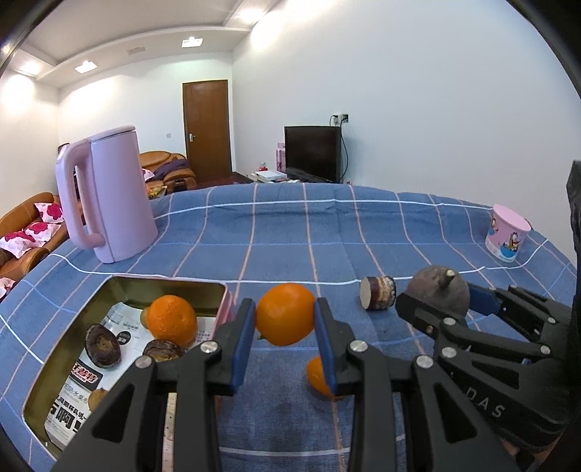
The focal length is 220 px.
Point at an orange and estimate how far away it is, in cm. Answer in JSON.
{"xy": [285, 308], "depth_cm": 11.4}
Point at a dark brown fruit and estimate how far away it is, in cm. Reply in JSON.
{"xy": [438, 285], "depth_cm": 11.0}
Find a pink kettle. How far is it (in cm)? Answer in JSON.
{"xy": [118, 212], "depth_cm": 27.4}
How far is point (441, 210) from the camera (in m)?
0.354
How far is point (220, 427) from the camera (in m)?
0.112
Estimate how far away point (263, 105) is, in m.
2.509
